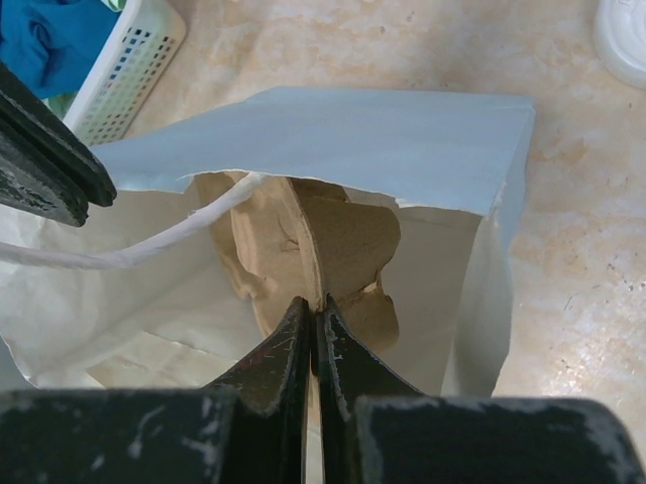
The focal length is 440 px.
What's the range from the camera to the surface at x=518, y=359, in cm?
approximately 35.3 centimeters
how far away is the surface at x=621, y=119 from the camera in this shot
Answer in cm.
approximately 30.9 centimeters
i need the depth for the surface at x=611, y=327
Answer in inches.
approximately 12.7 inches
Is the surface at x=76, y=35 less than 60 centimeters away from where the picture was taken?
yep
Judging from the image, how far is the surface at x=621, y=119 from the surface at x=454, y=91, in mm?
approximately 123 millimeters
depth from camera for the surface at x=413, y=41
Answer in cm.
approximately 37.2 centimeters
